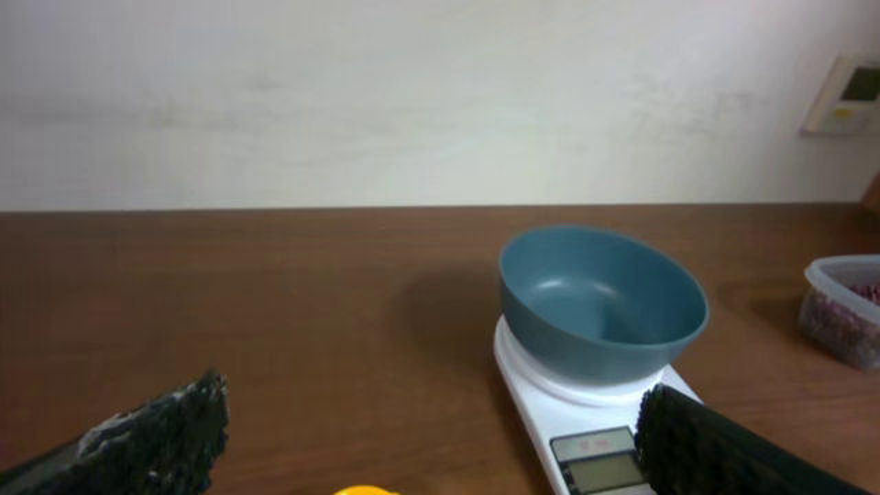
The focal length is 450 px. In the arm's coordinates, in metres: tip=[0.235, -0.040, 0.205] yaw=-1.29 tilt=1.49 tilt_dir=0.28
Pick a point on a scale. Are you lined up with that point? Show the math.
Scale: at (579, 413)
Going straight down, the gripper lands: below the image
Offset right in the image ≈ 0.126 m
Offset up in the image ≈ 0.169 m
Image right, in the arm's axes = (cos(yaw), sin(yaw)) = (cos(-1.29), sin(-1.29)) = (0.277, -0.961)
Image up, in the arm's axes = (-sin(yaw), cos(yaw)) = (0.961, 0.277)
Move = offset right · image right + offset up · image up = 0.126 · (0.277, -0.961) + 0.169 · (0.961, 0.277) = (0.197, -0.074) m
Goal = tip + move = (0.235, -0.040) + (0.197, -0.074) = (0.432, -0.114) m
Length of the move = √(0.197² + (-0.074)²) = 0.210 m
Lined up (within 0.02 m)? 0.210 ≥ 0.02, so no
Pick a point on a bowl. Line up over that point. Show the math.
Bowl: at (602, 303)
Going straight down, the gripper lands: below the image
Offset right in the image ≈ 0.173 m
Offset up in the image ≈ 0.283 m
Image right, in the arm's axes = (cos(yaw), sin(yaw)) = (cos(-1.29), sin(-1.29)) = (0.277, -0.961)
Image up, in the arm's axes = (-sin(yaw), cos(yaw)) = (0.961, 0.277)
Move = offset right · image right + offset up · image up = 0.173 · (0.277, -0.961) + 0.283 · (0.961, 0.277) = (0.320, -0.088) m
Goal = tip + move = (0.235, -0.040) + (0.320, -0.088) = (0.555, -0.128) m
Length of the move = √(0.320² + (-0.088)²) = 0.332 m
Lined up before moving (within 0.02 m)? 0.332 ≥ 0.02, so no
